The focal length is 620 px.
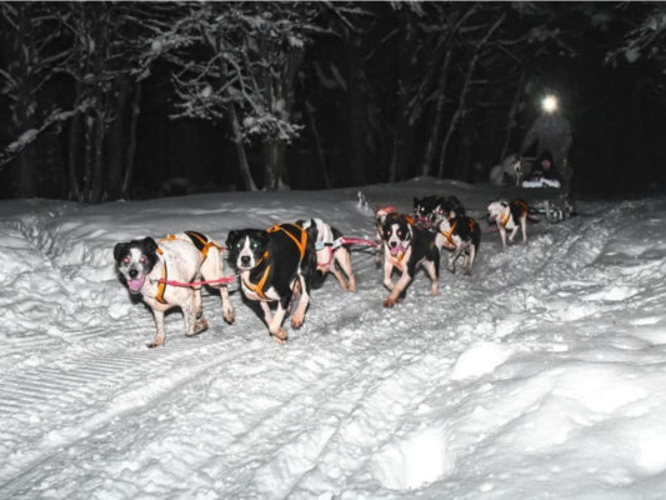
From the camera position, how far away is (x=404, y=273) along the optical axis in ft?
28.8

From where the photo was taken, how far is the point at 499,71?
3293 centimetres

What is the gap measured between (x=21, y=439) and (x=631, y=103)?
1478 inches

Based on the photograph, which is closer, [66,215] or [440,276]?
[440,276]

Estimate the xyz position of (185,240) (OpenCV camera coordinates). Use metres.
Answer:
(-1.85, -0.12, 7.78)

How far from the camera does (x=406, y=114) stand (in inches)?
963

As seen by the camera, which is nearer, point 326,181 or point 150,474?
point 150,474

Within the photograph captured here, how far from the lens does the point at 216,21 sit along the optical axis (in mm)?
17429

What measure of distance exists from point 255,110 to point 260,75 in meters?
1.54

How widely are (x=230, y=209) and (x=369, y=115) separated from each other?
1642 cm

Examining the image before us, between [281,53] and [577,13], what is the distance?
58.9 feet

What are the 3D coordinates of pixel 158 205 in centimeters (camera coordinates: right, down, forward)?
(-446, -113, 1580)

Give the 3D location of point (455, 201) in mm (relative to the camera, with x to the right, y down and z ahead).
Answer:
(2261, -889, 11579)

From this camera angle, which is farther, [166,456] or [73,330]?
[73,330]

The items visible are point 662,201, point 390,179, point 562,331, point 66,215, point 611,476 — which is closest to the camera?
point 611,476

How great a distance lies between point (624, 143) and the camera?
37.2m

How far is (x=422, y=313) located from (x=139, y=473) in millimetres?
4847

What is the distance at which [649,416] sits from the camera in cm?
422

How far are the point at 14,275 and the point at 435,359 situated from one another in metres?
6.98

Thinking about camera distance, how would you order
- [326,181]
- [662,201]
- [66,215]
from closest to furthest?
[66,215] → [662,201] → [326,181]

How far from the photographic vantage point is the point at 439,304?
29.0 feet

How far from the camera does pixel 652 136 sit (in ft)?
128

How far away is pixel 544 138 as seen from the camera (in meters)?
22.4
